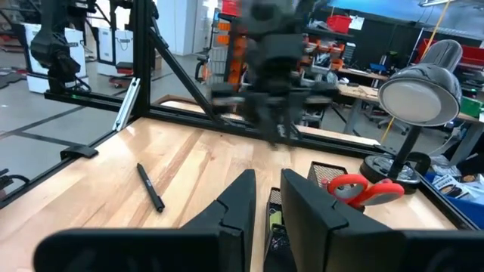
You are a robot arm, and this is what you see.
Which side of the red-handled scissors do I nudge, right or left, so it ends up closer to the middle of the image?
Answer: Right.
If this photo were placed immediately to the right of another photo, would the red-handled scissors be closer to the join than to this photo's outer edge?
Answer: No.
